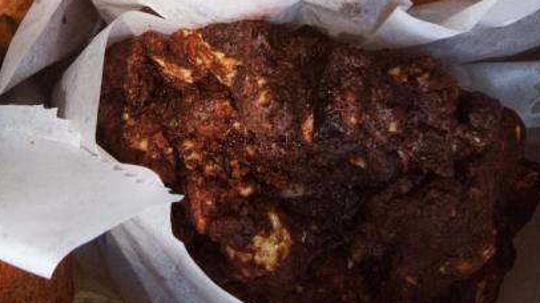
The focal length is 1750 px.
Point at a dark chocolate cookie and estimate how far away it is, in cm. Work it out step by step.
Pixel: (325, 173)
Edges: (101, 85), (512, 245)
Size in the image = sqrt((512 - 101)**2 + (245 - 85)**2) = 441 px
Real size ~ 8.4 cm
Depth = focal length * real size / size in the image = 1750 * 8.4 / 441 = 33.3 cm
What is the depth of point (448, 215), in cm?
33.1
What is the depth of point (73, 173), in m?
0.335
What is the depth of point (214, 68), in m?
0.336
